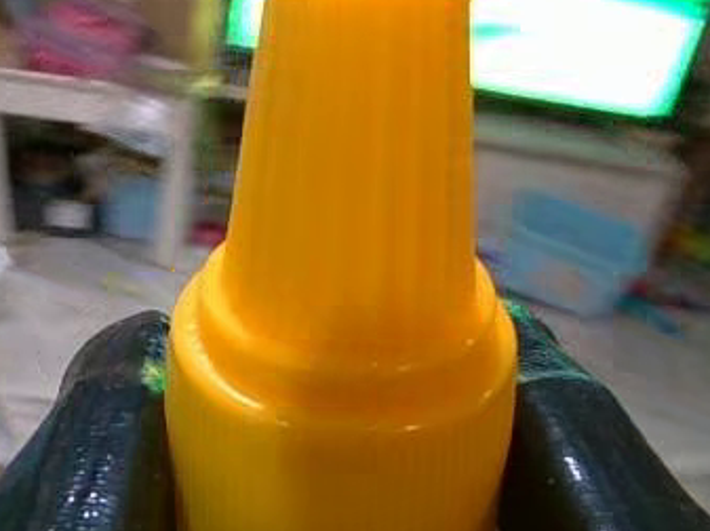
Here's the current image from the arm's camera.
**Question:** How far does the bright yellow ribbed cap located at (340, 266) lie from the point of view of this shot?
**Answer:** 6.1 centimeters

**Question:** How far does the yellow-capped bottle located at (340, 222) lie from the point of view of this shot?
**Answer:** 6.1 centimeters

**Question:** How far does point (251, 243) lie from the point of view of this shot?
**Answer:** 6.4 centimeters

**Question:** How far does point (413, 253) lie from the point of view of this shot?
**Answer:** 6.2 centimeters

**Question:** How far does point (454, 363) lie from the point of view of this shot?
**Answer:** 6.4 centimeters

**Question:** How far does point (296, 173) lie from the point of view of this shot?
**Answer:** 6.2 centimeters

